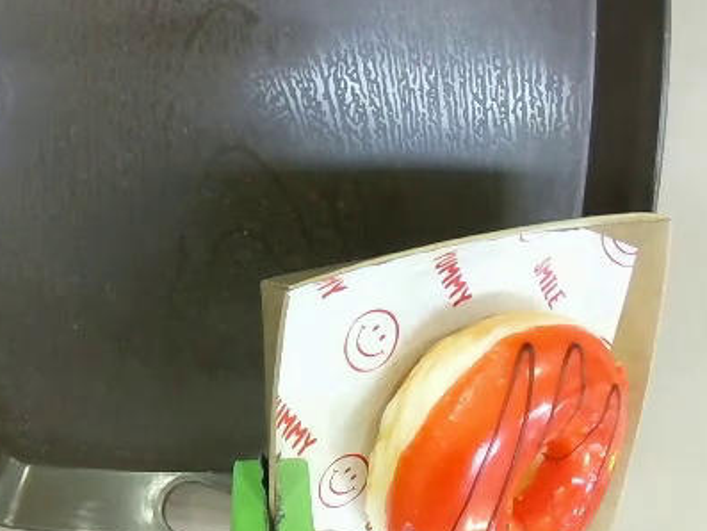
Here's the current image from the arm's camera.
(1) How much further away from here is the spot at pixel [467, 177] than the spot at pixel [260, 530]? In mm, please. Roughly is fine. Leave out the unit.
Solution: 123
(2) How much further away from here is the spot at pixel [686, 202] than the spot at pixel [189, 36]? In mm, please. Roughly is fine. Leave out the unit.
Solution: 48
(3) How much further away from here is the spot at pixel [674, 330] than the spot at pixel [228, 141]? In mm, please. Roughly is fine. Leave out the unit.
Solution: 54
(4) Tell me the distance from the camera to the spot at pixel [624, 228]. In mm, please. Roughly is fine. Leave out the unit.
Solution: 176
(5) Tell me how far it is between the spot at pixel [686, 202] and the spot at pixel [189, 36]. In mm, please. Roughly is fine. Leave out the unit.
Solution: 216
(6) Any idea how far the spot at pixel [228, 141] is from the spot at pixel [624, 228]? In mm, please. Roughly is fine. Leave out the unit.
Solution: 136
